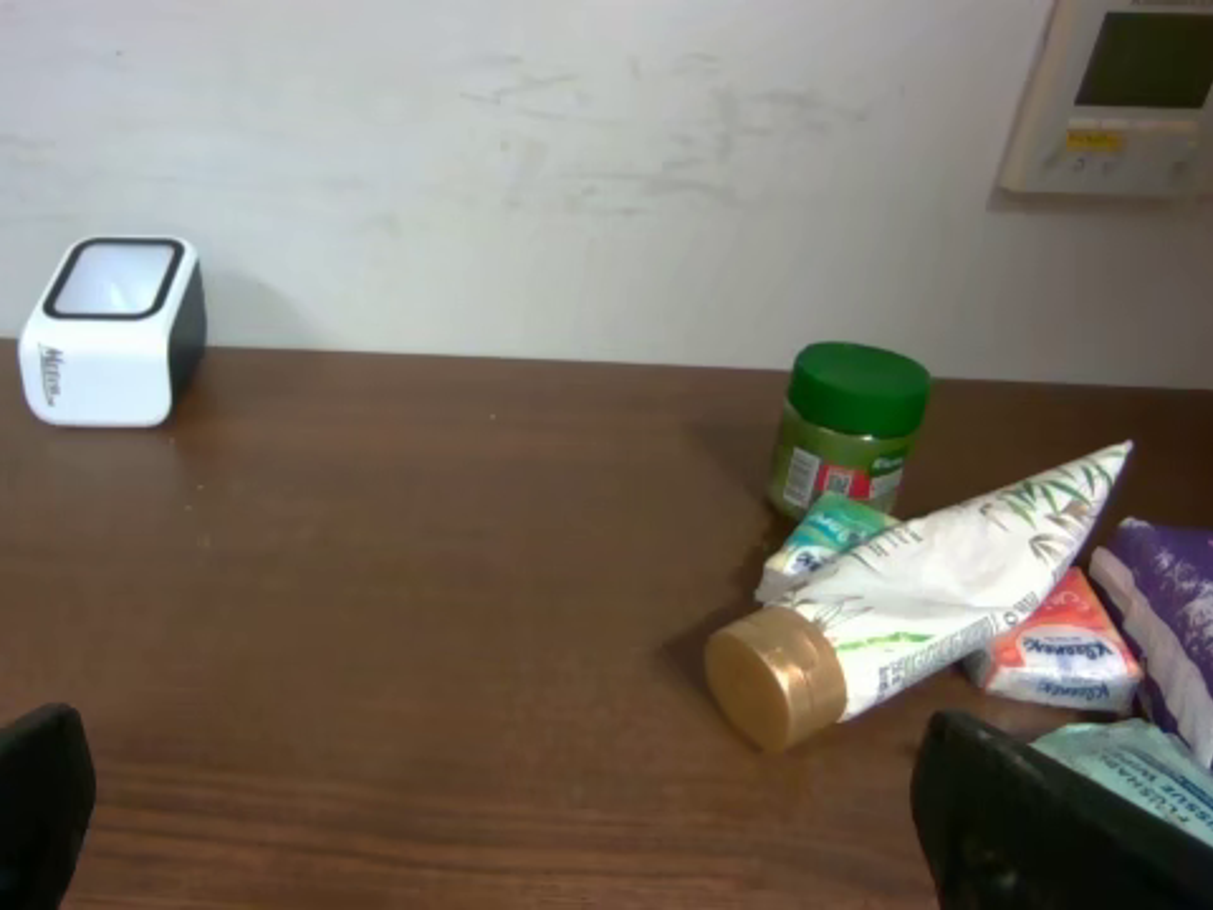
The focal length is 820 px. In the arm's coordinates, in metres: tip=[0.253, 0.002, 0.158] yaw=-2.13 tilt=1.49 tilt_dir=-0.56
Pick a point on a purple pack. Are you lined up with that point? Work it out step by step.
Purple pack: pixel (1204, 590)
Going straight down, the gripper lands: below the picture
Gap right in the picture: about 0.277 m
Gap up in the picture: about 0.183 m
Picture right, in the arm's axes = (cos(yaw), sin(yaw)) = (cos(-2.13), sin(-2.13)) = (-0.531, -0.848)
Picture up, in the arm's axes = (-sin(yaw), cos(yaw)) = (0.848, -0.531)
Move = gap right * picture right + gap up * picture up = 0.277 * (-0.531, -0.848) + 0.183 * (0.848, -0.531) = (0.008, -0.332) m
Target = tip + move = (0.253, 0.002) + (0.008, -0.332) = (0.261, -0.330) m
Distance to move = sqrt(0.008^2 + (-0.332)^2) = 0.332 m
Lined up (within 0.02 m)? 0.332 >= 0.02, so no
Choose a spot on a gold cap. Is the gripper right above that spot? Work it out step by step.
Gold cap: pixel (779, 686)
Going straight down, the gripper lands: below the picture
Gap right in the picture: about 0.104 m
Gap up in the picture: about 0.145 m
Picture right, in the arm's axes = (cos(yaw), sin(yaw)) = (cos(-2.13), sin(-2.13)) = (-0.531, -0.848)
Picture up, in the arm's axes = (-sin(yaw), cos(yaw)) = (0.848, -0.531)
Move = gap right * picture right + gap up * picture up = 0.104 * (-0.531, -0.848) + 0.145 * (0.848, -0.531) = (0.068, -0.165) m
Target = tip + move = (0.253, 0.002) + (0.068, -0.165) = (0.321, -0.163) m
Distance to move = sqrt(0.068^2 + (-0.165)^2) = 0.178 m
Lined up (within 0.02 m)? 0.178 >= 0.02, so no
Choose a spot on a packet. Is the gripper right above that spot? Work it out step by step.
Packet: pixel (1060, 661)
Going straight down, the gripper lands: below the picture
Gap right in the picture: about 0.229 m
Gap up in the picture: about 0.177 m
Picture right, in the arm's axes = (cos(yaw), sin(yaw)) = (cos(-2.13), sin(-2.13)) = (-0.531, -0.848)
Picture up, in the arm's axes = (-sin(yaw), cos(yaw)) = (0.848, -0.531)
Move = gap right * picture right + gap up * picture up = 0.229 * (-0.531, -0.848) + 0.177 * (0.848, -0.531) = (0.028, -0.288) m
Target = tip + move = (0.253, 0.002) + (0.028, -0.288) = (0.281, -0.286) m
Distance to move = sqrt(0.028^2 + (-0.288)^2) = 0.289 m
Lined up (within 0.02 m)? 0.289 >= 0.02, so no
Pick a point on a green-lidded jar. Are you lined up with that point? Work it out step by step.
Green-lidded jar: pixel (857, 393)
Going straight down, the gripper lands: below the picture
Gap right in the picture: about 0.178 m
Gap up in the picture: about 0.296 m
Picture right, in the arm's axes = (cos(yaw), sin(yaw)) = (cos(-2.13), sin(-2.13)) = (-0.531, -0.848)
Picture up, in the arm's axes = (-sin(yaw), cos(yaw)) = (0.848, -0.531)
Move = gap right * picture right + gap up * picture up = 0.178 * (-0.531, -0.848) + 0.296 * (0.848, -0.531) = (0.156, -0.308) m
Target = tip + move = (0.253, 0.002) + (0.156, -0.308) = (0.409, -0.306) m
Distance to move = sqrt(0.156^2 + (-0.308)^2) = 0.345 m
Lined up (within 0.02 m)? 0.345 >= 0.02, so no
